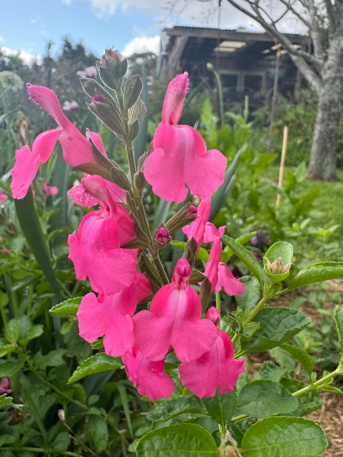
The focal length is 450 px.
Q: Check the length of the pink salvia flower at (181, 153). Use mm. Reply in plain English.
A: A ruler laid along the pink salvia flower at (181, 153) would read about 30mm.
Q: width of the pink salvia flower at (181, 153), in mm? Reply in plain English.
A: Measured across, the pink salvia flower at (181, 153) comes to 19mm.
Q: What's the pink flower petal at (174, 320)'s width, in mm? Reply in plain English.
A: The breadth of the pink flower petal at (174, 320) is about 21mm.
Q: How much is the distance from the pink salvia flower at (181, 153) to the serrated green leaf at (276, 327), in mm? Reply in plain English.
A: Going straight from the pink salvia flower at (181, 153) to the serrated green leaf at (276, 327) covers 63mm.
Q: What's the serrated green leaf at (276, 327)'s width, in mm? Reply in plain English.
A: The width across the serrated green leaf at (276, 327) works out to 12mm.
